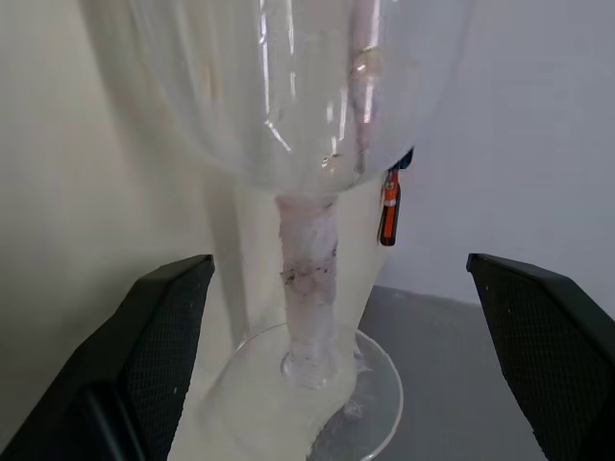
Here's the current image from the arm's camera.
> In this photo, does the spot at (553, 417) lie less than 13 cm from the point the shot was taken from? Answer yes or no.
yes
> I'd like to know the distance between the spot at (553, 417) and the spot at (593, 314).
roughly 21 mm
